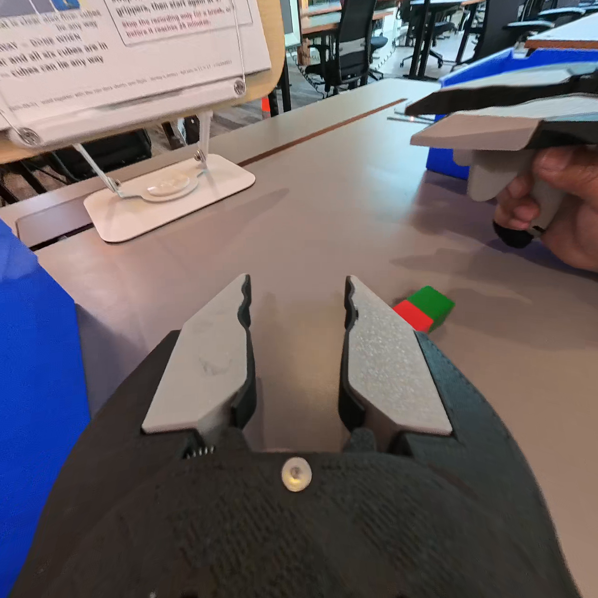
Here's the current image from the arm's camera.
closer to camera (pixel (414, 61) vs the green cube seen at (430, 303)): The green cube seen at (430, 303).
closer to camera (pixel (326, 379) vs pixel (161, 281)): Pixel (326, 379).
closer to camera (the blue box wall seen at (35, 356) vs pixel (171, 194)): The blue box wall seen at (35, 356).
closer to camera (pixel (392, 59) vs pixel (458, 58)): Pixel (458, 58).
pixel (166, 309) distance to camera: 236 millimetres.
the green cube seen at (430, 303) → the blue box wall seen at (35, 356) length: 257 millimetres.
